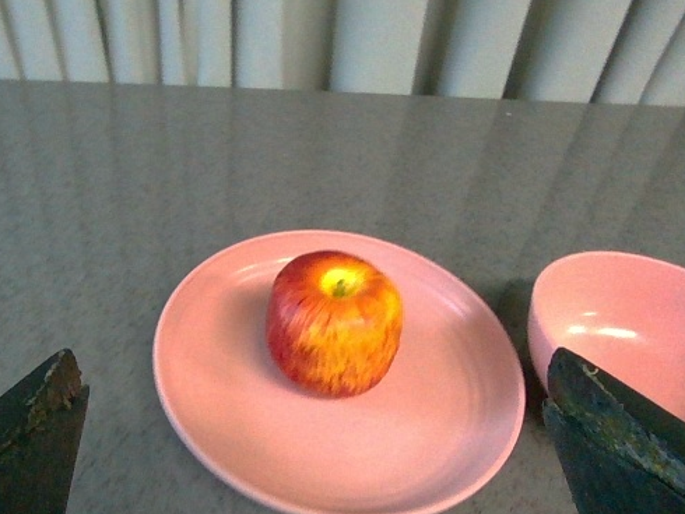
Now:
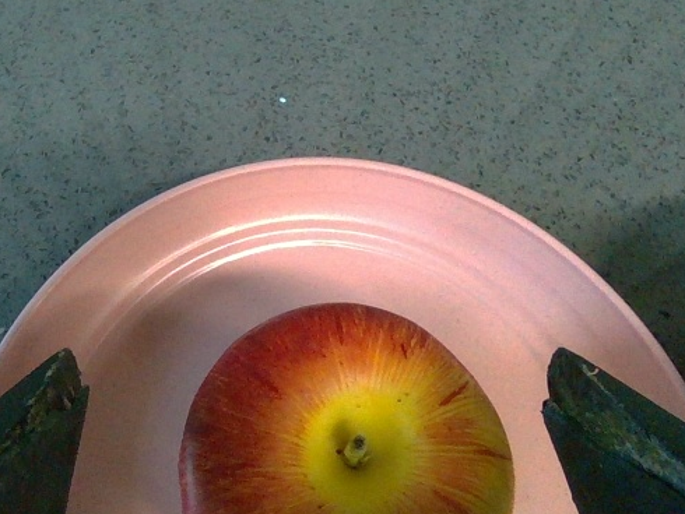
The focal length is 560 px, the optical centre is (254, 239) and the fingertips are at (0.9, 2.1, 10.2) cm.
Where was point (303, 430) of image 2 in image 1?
[321, 277]
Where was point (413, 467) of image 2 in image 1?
[361, 289]
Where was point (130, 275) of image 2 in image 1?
[232, 271]
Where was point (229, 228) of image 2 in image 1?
[282, 255]
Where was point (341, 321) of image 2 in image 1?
[335, 254]
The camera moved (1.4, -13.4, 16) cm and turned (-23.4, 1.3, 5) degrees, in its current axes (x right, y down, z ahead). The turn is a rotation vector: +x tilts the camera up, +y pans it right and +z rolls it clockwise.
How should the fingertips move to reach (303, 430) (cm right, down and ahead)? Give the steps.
Same point in image 1: (321, 277)
Lens distortion: small
Corrected for the turn = (321, 277) rotated by (23.4, -1.3, -5) degrees = (304, 35)
Parallax in y = 35 − 430 = -395 px
Pixels from centre = 35 − 239 = -204 px
Depth = (focal length × move down − pixels from centre × move ahead) / parallax = (560 × (-13.4) − (-204) × 16) / (-395) = (-7504 − (-3264)) / (-395) = -4240 / (-395) = 10.7 cm
Right of the camera = (x − centre x) × depth / focal length = (303 − 254) × 10.7 / 560 = 0.9 cm
Down from the camera = (y − centre y) × depth / focal length = (430 − 239) × 10.7 / 560 = 3.6 cm
From the fingertips = (right, down, depth) − fingertips = (0.9, 3.6, 10.7) − (0.9, 2.1, 10.2) = (0.0, 1.5, 0.5) cm
Between the fingers? maybe
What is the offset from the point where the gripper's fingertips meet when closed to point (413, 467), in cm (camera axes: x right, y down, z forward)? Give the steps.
Same point in image 1: (361, 289)
Lens distortion: small
Corrected for the turn = (361, 289) rotated by (23.4, -1.3, -5) degrees = (347, 45)
Parallax in y = 45 − 467 = -422 px
Pixels from centre = 45 − 239 = -194 px
Depth = (focal length × move down − pixels from centre × move ahead) / parallax = (560 × (-13.4) − (-194) × 16) / (-422) = (-7504 − (-3104)) / (-422) = -4400 / (-422) = 10.4 cm
Right of the camera = (x − centre x) × depth / focal length = (413 − 254) × 10.4 / 560 = 3.0 cm
Down from the camera = (y − centre y) × depth / focal length = (467 − 239) × 10.4 / 560 = 4.2 cm
From the fingertips = (right, down, depth) − fingertips = (3.0, 4.2, 10.4) − (0.9, 2.1, 10.2) = (2.1, 2.1, 0.2) cm
Between the fingers? no
